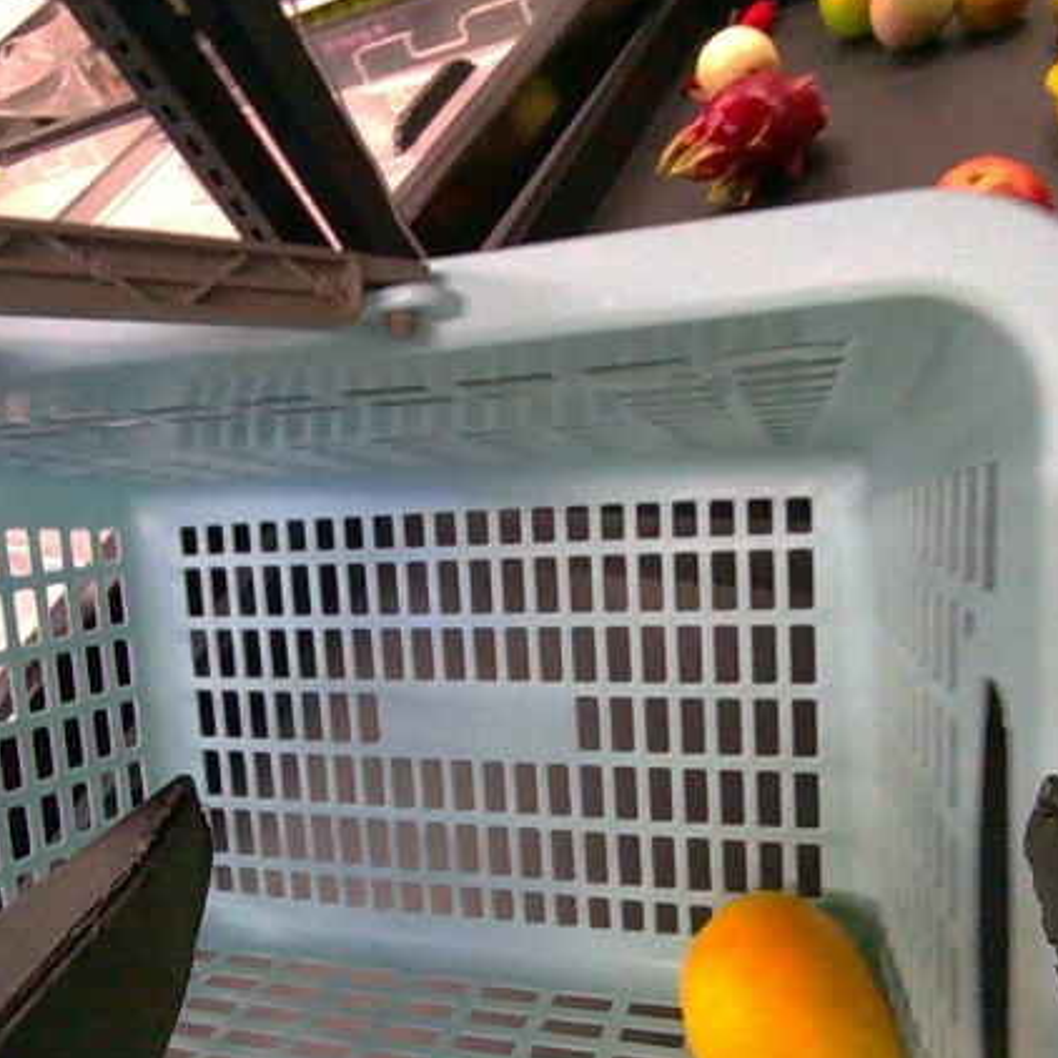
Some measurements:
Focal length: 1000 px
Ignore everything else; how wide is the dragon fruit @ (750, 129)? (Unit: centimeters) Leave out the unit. 11.6
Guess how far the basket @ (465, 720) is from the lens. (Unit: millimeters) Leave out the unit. 420
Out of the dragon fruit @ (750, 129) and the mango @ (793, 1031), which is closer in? mango
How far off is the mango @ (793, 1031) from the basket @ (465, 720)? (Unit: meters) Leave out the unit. 0.179
